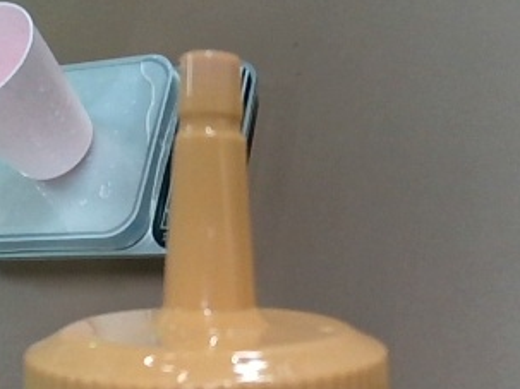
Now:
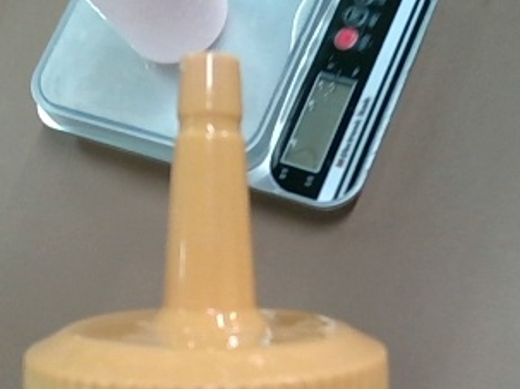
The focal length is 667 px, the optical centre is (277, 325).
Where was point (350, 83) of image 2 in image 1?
hidden
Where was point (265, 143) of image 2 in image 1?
[143, 216]
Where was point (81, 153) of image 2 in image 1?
[1, 276]
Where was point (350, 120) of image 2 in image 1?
hidden
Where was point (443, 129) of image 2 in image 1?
[289, 171]
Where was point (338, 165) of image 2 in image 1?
hidden
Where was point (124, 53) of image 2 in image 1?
[18, 182]
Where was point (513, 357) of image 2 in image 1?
[390, 326]
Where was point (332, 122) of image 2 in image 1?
hidden
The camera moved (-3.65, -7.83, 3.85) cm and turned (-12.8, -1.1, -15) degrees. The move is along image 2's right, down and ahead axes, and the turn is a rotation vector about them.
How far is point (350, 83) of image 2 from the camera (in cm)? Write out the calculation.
Same point in image 1: hidden, so can't triangulate
Depth by eye ~ 35.2 cm
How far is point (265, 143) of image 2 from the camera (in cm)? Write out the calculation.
Same point in image 1: (143, 216)
Lens distortion: small
With the camera's turn undone = (143, 216) rotated by (12.8, 1.1, 15) degrees = (202, 24)
Shift in y = 24 - 143 = -119 px
Pixels from centre = 24 - 325 = -301 px
Depth = (focal length * move down - pixels from centre * move ahead) / shift = (667 * (-7.83) - (-301) * 3.85) / (-119) = (-5222.61 - (-1158.85)) / (-119) = -4063.76 / (-119) = 34.1 cm
